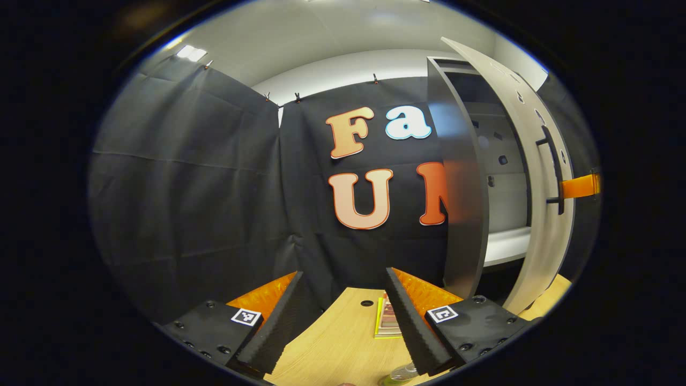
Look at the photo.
Q: i need the depth for the point at (x=415, y=147)
(in centimeters)
A: 72.6
Q: How far does the camera sit from the point at (x=373, y=197)? (in centimeters)
A: 78.3
Q: is the point at (x=374, y=281) nearer to camera compared to the point at (x=485, y=199)
A: nope
